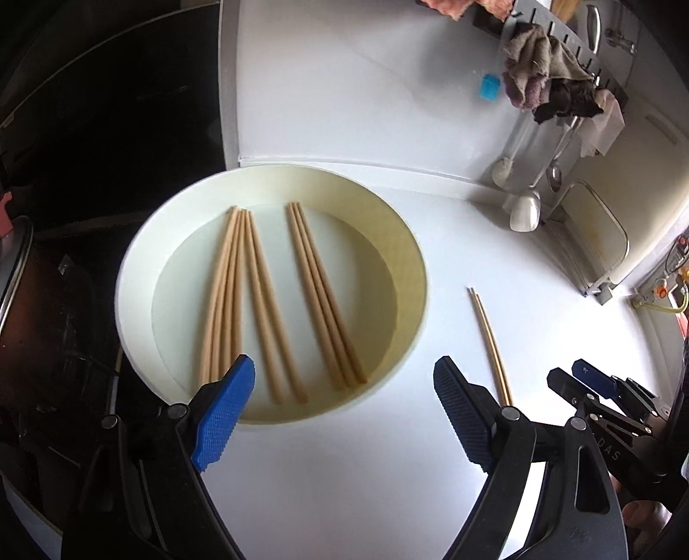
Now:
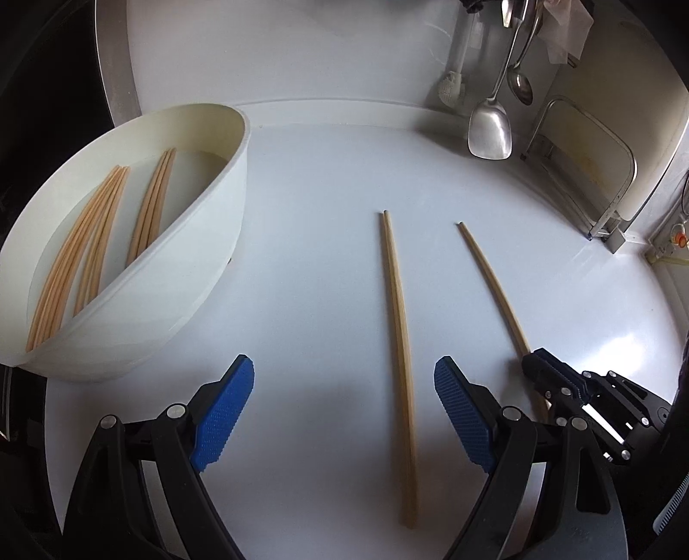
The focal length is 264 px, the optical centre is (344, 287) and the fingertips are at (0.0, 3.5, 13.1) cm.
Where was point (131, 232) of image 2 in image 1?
[299, 277]
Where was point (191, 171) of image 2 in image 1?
[330, 234]
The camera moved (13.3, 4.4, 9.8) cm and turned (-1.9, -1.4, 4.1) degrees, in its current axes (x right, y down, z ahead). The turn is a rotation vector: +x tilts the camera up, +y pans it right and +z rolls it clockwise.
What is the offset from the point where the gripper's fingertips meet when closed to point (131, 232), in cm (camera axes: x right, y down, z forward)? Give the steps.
Same point in image 1: (299, 277)
Lens distortion: too large to triangulate
Depth by eye ≈ 15.9 cm
Right of the camera ≈ -17.2 cm
Down from the camera ≈ -4.5 cm
From the fingertips = (right, down, depth) - fingertips = (-17.2, -4.5, 15.9) - (0.0, 3.5, 13.1) = (-17.2, -8.0, 2.8) cm
Between the fingers? no
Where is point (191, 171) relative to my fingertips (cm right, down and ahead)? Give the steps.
Same point in image 1: (330, 234)
Lens distortion: too large to triangulate
Depth by eye ≈ 20.6 cm
Right of the camera ≈ -14.7 cm
Down from the camera ≈ -11.3 cm
From the fingertips = (right, down, depth) - fingertips = (-14.7, -11.3, 20.6) - (0.0, 3.5, 13.1) = (-14.7, -14.8, 7.5) cm
Between the fingers? no
